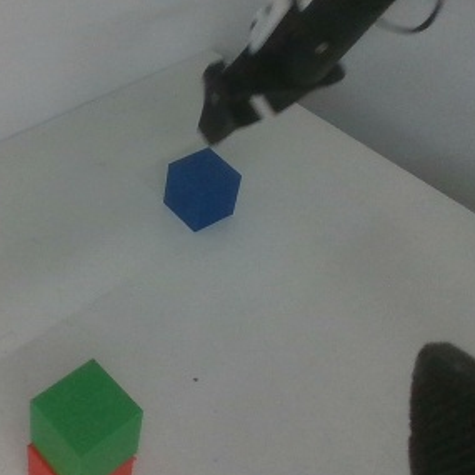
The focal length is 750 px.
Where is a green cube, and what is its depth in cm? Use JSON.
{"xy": [85, 415], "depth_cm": 46.2}
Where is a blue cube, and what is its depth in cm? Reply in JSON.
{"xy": [200, 177], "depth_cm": 71.7}
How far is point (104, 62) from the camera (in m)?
0.864
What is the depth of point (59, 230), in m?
0.735
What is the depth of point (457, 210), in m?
0.803
